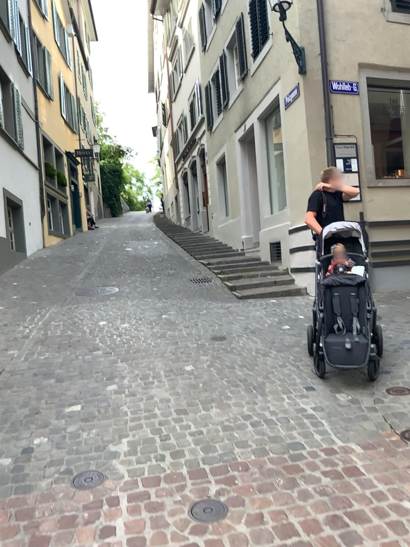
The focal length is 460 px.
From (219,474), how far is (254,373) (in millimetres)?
1439

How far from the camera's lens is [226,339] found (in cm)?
476

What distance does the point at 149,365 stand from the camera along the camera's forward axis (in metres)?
4.10

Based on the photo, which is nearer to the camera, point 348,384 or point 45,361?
point 348,384

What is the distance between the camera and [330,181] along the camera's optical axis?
4848mm

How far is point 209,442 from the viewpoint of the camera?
9.06 feet

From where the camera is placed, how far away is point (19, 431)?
298 cm

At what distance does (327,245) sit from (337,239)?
0.11m

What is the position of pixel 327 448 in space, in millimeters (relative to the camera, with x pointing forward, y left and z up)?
(2648, -713, -1053)

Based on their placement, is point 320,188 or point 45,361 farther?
point 320,188

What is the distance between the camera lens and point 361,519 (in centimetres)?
206

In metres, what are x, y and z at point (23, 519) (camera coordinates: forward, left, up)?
(2.11, 0.84, -1.17)

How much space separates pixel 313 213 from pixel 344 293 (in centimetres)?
126

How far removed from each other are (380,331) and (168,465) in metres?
2.91

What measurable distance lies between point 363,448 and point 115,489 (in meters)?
1.42

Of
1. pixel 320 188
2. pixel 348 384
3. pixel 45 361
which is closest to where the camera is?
pixel 348 384

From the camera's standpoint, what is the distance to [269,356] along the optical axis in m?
4.21

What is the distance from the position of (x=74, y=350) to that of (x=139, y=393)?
1415 millimetres

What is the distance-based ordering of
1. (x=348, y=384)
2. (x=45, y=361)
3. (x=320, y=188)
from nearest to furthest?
(x=348, y=384) < (x=45, y=361) < (x=320, y=188)

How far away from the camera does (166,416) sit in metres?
3.10

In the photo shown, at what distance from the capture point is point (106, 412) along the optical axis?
3197 millimetres

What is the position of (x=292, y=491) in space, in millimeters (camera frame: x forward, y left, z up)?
(2258, -439, -1109)
